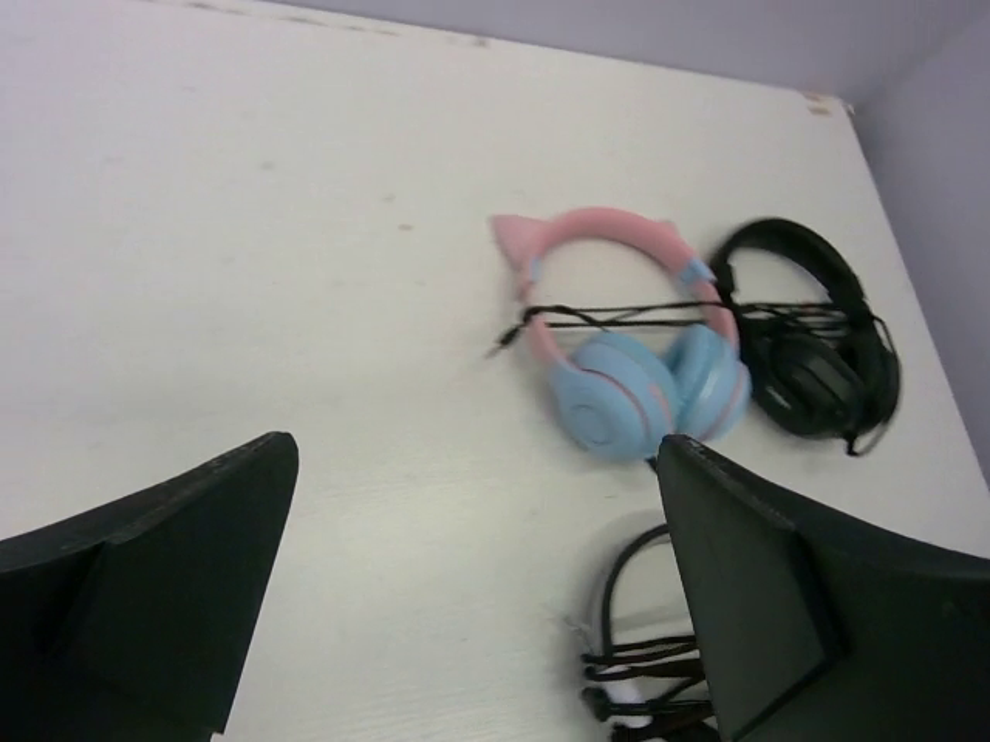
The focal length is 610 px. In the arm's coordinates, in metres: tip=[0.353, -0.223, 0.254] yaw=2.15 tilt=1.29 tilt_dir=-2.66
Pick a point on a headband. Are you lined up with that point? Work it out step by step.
Headband: pixel (523, 238)
Where the gripper would land if lowered vertically: (365, 553)
Error right in the picture ≈ 0.099 m
Error up in the picture ≈ 0.232 m
Picture right, in the arm's axes = (cos(yaw), sin(yaw)) = (cos(2.15), sin(2.15)) = (-0.547, 0.837)
Picture up, in the arm's axes = (-sin(yaw), cos(yaw)) = (-0.837, -0.547)
Move = error right × picture right + error up × picture up = 0.099 × (-0.547, 0.837) + 0.232 × (-0.837, -0.547) = (-0.248, -0.044) m
New position = tip + move = (0.353, -0.223) + (-0.248, -0.044) = (0.105, -0.267) m
Distance to move = √((-0.248)² + (-0.044)²) = 0.252 m
Lined up (within 0.02 m)? 0.252 ≥ 0.02, so no
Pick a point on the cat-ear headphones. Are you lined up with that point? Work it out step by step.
Cat-ear headphones: pixel (624, 394)
Where the gripper would land if lowered vertically: (365, 553)
Error right in the picture ≈ 0.146 m
Error up in the picture ≈ 0.093 m
Picture right, in the arm's axes = (cos(yaw), sin(yaw)) = (cos(2.15), sin(2.15)) = (-0.547, 0.837)
Picture up, in the arm's axes = (-sin(yaw), cos(yaw)) = (-0.837, -0.547)
Move = error right × picture right + error up × picture up = 0.146 × (-0.547, 0.837) + 0.093 × (-0.837, -0.547) = (-0.158, 0.071) m
New position = tip + move = (0.353, -0.223) + (-0.158, 0.071) = (0.195, -0.152) m
Distance to move = √((-0.158)² + 0.071²) = 0.173 m
Lined up (within 0.02 m)? 0.173 ≥ 0.02, so no
